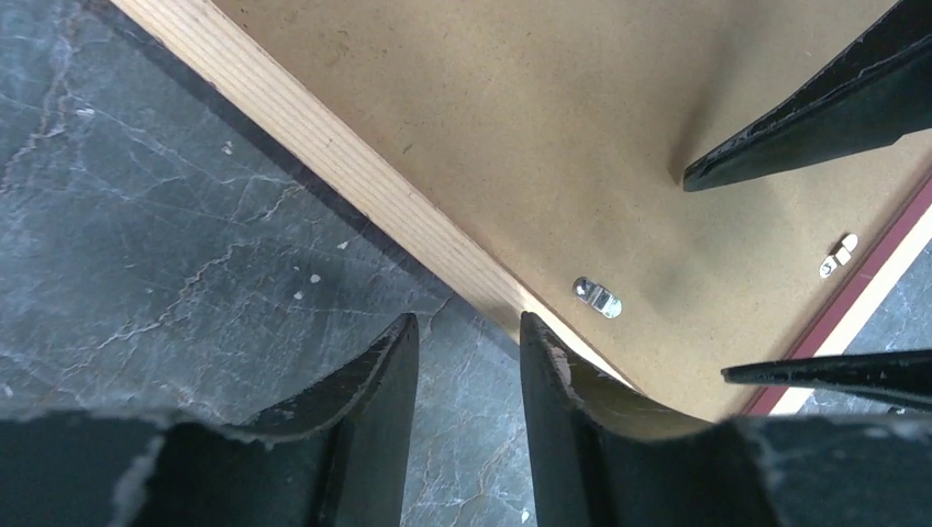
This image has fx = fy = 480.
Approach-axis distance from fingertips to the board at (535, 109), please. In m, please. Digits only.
0.054
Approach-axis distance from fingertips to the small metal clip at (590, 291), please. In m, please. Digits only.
0.021
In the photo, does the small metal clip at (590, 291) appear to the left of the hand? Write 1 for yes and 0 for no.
0
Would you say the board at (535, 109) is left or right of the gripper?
right
